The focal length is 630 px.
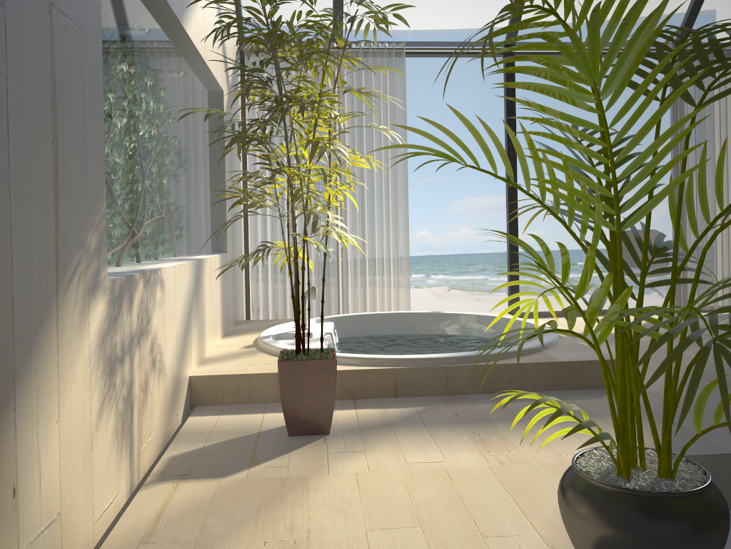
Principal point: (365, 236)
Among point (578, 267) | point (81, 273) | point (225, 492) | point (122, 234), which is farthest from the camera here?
point (578, 267)

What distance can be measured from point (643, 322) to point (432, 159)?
431 inches

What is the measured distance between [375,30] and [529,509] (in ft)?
5.94

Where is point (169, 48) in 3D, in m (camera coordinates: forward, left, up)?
(2.56, 0.79, 0.76)

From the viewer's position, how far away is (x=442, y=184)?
50.0 ft

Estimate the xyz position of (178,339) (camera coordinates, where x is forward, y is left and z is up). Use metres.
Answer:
(2.39, 0.71, -0.39)

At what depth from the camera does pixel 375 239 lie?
4.70 metres

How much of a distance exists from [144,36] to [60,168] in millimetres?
1039

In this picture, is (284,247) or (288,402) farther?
(284,247)

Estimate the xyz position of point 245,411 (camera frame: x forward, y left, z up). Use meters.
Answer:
(2.49, 0.47, -0.69)

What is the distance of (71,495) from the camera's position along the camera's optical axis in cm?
132

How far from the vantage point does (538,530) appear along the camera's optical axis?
4.78 feet

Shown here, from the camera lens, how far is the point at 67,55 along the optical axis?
1.35 meters

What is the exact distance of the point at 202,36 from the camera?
3.07 m

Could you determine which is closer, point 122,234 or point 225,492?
point 225,492

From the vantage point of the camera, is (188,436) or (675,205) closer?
(675,205)

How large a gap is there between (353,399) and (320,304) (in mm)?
2066

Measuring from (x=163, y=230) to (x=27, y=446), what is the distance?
4.34 ft

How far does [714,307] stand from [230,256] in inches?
147

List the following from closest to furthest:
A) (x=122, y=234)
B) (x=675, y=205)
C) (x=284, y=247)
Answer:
(x=675, y=205) < (x=122, y=234) < (x=284, y=247)

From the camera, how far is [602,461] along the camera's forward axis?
1252 mm

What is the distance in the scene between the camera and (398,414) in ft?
7.87

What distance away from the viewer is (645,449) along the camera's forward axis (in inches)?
51.5
